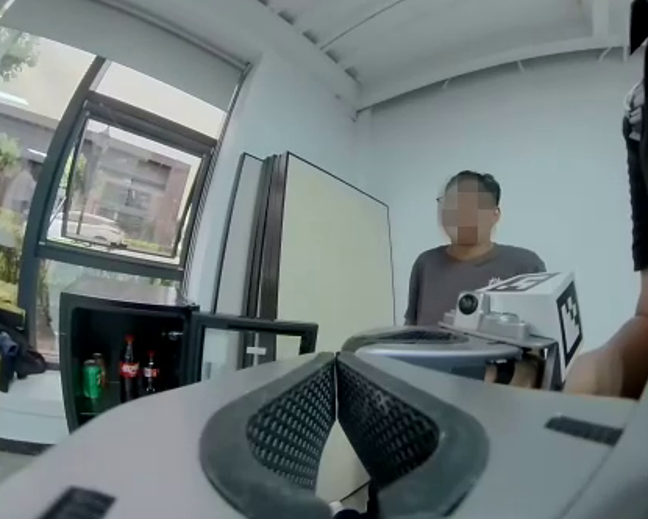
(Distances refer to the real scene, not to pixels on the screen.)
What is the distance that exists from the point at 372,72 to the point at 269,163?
1.294 meters

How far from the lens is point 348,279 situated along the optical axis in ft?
4.034

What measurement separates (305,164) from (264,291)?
0.656 metres

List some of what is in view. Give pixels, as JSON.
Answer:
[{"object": "grey shirt", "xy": [464, 277]}, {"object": "small black fridge", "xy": [128, 314]}, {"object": "green can", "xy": [92, 383]}]

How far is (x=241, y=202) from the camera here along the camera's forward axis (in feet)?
3.905

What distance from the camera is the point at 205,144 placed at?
1.322m

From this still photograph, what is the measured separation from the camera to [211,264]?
117.5 centimetres

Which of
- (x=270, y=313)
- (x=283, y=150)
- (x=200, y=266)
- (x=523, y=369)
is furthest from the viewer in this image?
(x=283, y=150)

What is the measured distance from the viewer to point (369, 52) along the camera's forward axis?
1.389 metres

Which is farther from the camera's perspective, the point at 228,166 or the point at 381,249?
the point at 381,249

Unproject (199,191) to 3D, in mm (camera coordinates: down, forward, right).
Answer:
(-414, 1336, -781)

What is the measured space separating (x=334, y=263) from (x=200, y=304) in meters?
0.729

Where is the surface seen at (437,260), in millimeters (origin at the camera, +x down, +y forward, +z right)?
(6, 761, 393)

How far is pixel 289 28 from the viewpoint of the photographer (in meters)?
1.227

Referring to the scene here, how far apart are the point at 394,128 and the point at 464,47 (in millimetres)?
809

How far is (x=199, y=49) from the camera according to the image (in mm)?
1116

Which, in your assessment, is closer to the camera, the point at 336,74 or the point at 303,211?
the point at 303,211

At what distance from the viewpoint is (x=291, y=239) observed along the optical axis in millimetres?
1015
